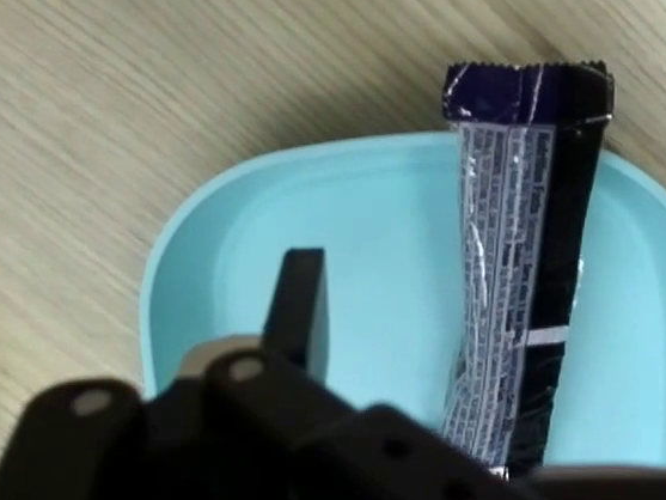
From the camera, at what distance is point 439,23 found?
268 mm

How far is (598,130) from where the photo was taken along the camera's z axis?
0.241 meters

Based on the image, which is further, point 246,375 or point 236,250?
point 236,250

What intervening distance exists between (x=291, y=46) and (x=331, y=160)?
0.039m

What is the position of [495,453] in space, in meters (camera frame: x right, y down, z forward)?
(0.054, 0.067, 0.293)

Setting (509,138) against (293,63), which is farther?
(293,63)

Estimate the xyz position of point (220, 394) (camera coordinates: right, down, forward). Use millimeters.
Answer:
(-14, 18, 114)

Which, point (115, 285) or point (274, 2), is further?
point (115, 285)

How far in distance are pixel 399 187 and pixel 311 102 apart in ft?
0.131

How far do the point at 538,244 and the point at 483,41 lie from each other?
0.217 feet

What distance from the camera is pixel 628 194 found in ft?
0.869

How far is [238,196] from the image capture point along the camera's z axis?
29.1cm

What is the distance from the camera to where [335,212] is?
0.963 ft

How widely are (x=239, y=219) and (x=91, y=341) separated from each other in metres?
0.078

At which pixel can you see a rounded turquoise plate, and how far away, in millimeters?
[653, 331], 295 millimeters

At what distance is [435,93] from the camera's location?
0.907 feet

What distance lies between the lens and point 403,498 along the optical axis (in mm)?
86

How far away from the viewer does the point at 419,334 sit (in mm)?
306
